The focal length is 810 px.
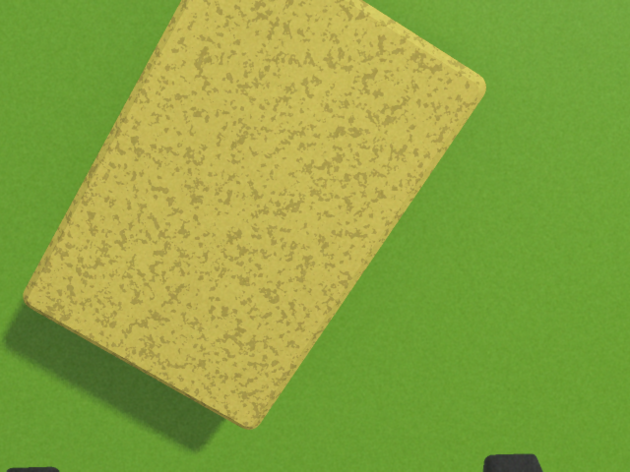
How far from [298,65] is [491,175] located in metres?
0.07

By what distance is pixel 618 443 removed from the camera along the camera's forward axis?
10.17 inches

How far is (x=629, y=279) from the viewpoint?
0.24 meters

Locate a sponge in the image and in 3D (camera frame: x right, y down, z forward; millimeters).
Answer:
(249, 191), at (-16, -11, 197)

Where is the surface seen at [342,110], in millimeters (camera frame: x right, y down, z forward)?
(6, -30, 191)

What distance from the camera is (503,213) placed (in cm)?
23.8

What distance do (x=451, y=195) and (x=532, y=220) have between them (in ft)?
0.08

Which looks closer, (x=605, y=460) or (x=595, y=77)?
(x=595, y=77)

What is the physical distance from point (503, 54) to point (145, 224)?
0.356ft

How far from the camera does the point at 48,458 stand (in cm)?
26.5

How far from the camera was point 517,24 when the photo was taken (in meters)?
0.22

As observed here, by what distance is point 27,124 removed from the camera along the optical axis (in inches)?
9.16

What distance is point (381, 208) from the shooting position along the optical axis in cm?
19.7

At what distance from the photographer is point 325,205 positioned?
7.77 inches

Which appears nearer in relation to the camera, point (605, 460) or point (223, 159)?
point (223, 159)

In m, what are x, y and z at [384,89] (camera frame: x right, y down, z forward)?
(0.016, -0.034, 0.189)

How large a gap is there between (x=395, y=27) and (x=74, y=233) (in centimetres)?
9.3
